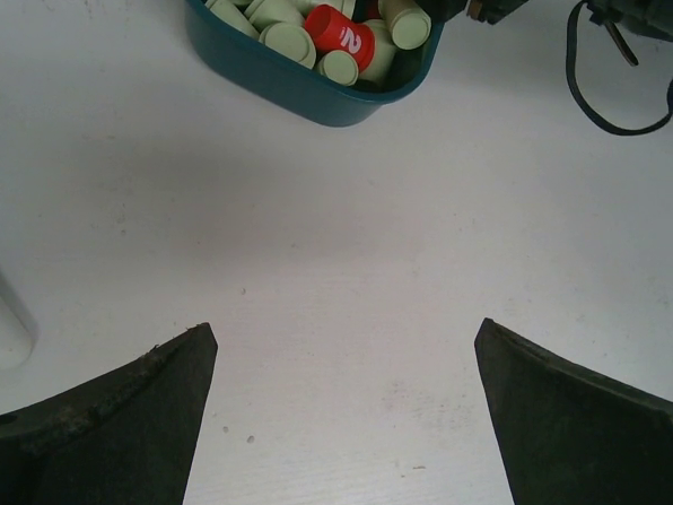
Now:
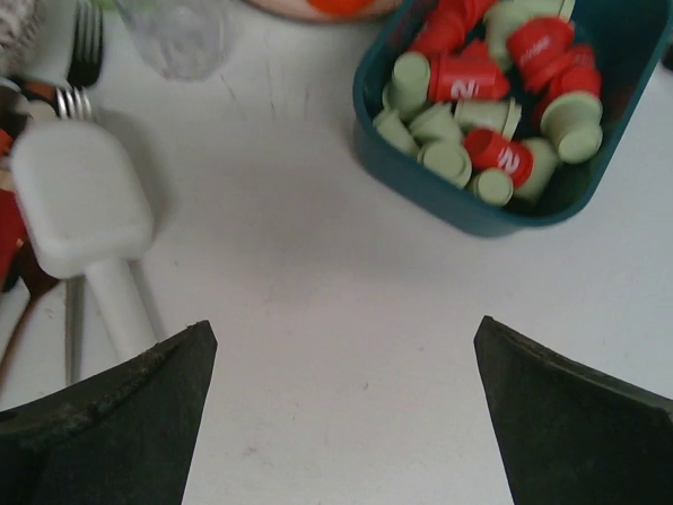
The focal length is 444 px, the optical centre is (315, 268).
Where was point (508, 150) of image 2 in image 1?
[349, 30]
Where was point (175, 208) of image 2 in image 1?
out of view
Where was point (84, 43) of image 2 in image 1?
out of view
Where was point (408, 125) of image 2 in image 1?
[243, 11]
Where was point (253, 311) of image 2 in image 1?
[106, 233]
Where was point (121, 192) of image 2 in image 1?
out of view
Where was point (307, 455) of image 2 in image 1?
hidden
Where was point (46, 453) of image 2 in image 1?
on the gripper
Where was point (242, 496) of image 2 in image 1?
hidden
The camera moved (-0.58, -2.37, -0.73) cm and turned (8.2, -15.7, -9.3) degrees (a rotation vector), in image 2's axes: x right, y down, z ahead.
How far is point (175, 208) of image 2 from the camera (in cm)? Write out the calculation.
Same point in image 1: out of view, so can't triangulate
Depth ~ 30.5 cm
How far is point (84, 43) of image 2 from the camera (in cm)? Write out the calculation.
Same point in image 1: out of view, so can't triangulate
Depth ~ 32.2 cm
